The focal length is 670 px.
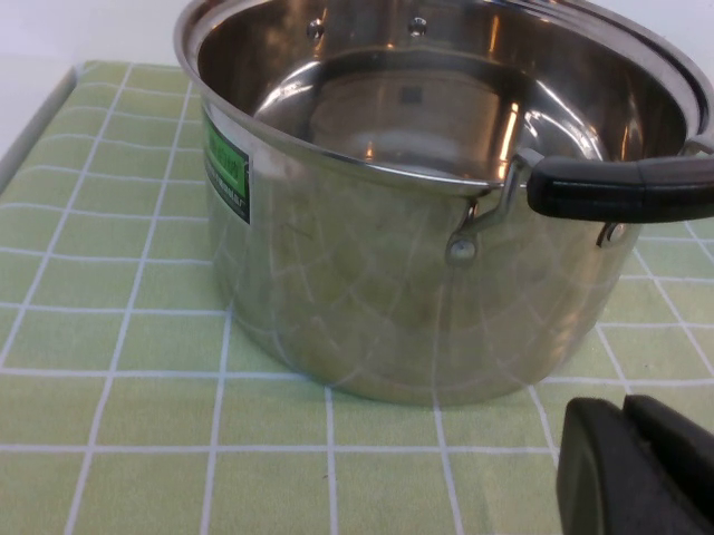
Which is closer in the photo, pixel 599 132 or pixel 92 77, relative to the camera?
pixel 599 132

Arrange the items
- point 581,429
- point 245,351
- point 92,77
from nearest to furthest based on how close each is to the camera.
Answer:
1. point 581,429
2. point 245,351
3. point 92,77

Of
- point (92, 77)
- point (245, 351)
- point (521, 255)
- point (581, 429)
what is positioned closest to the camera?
point (581, 429)

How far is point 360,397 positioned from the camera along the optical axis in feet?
1.052

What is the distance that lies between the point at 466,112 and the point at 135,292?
234 millimetres

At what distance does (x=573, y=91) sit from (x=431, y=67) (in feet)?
0.297

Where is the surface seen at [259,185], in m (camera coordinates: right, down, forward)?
(-0.037, -0.036, 0.266)

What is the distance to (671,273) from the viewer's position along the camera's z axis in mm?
424

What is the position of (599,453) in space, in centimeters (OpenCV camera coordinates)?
(3.3, 2.4, 9.2)

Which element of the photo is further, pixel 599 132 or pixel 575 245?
pixel 599 132

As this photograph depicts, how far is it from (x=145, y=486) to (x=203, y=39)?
20.1cm

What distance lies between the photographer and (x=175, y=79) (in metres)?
0.575

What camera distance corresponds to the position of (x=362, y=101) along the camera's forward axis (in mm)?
437

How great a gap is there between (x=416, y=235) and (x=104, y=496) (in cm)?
16.2

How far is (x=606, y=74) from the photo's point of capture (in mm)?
367

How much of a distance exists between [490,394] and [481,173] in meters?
0.177

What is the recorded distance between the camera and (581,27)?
1.240 ft

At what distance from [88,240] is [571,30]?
0.301m

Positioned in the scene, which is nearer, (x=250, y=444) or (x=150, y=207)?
(x=250, y=444)

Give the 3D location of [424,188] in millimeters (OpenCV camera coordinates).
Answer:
(24, -29, 223)

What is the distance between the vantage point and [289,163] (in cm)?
24.4

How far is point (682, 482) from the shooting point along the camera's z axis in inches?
3.51

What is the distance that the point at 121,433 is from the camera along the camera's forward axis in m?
0.294
